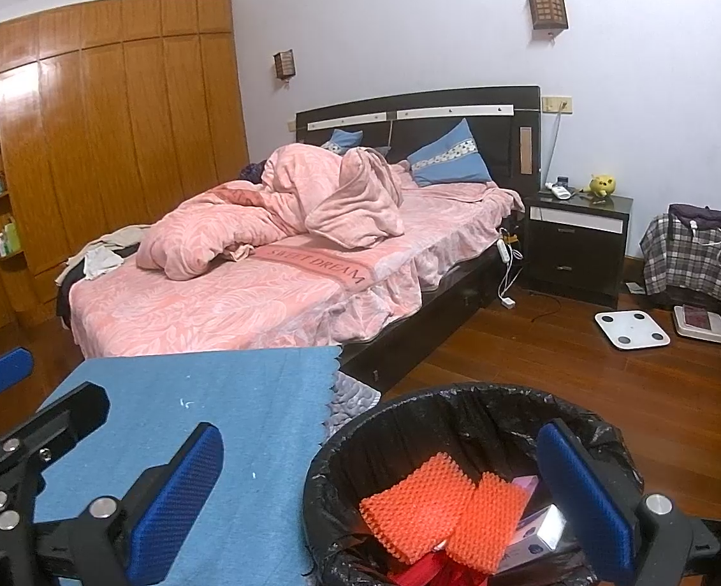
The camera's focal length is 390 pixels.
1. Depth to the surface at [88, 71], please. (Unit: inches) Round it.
The depth is 88in.
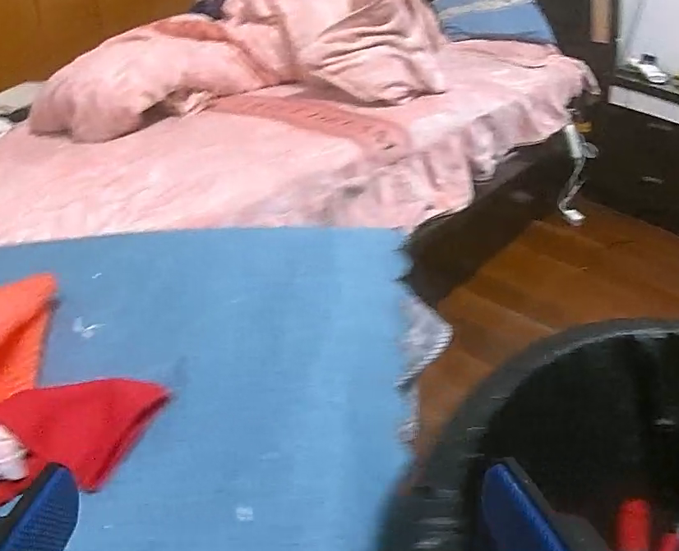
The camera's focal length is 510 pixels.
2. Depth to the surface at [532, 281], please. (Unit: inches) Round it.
The depth is 50in.
